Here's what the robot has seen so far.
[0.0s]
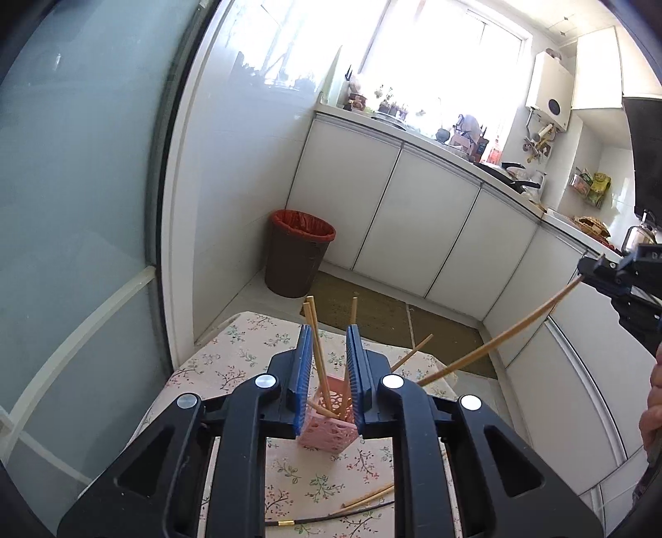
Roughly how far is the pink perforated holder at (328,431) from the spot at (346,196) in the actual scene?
Just about 0.974 m.
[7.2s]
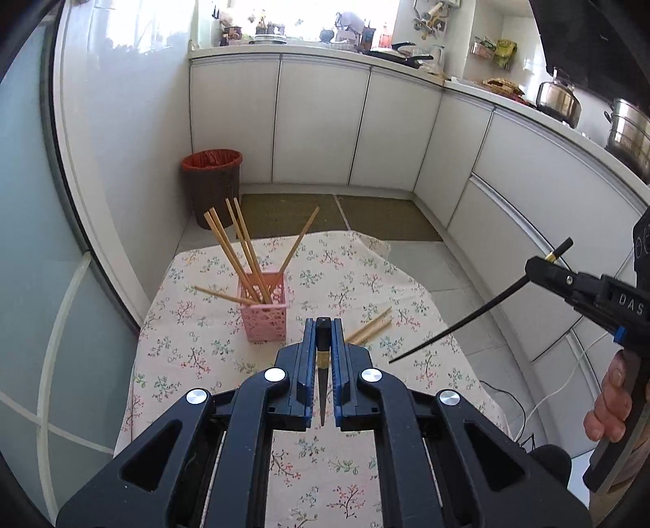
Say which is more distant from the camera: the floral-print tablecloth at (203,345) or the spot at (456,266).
The spot at (456,266), by depth.
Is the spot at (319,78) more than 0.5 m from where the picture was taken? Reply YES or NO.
YES.
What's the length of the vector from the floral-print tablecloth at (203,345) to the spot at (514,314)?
0.961 m
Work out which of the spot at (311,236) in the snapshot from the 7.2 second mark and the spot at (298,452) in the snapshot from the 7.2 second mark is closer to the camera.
The spot at (298,452) in the snapshot from the 7.2 second mark is closer to the camera.
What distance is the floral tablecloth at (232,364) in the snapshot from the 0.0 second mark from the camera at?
Around 0.399 m.
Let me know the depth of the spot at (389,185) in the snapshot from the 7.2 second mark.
That's 1.343 m.
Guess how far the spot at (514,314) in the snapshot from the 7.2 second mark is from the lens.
About 0.713 m from the camera.
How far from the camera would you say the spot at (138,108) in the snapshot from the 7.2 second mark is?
0.445 m from the camera.
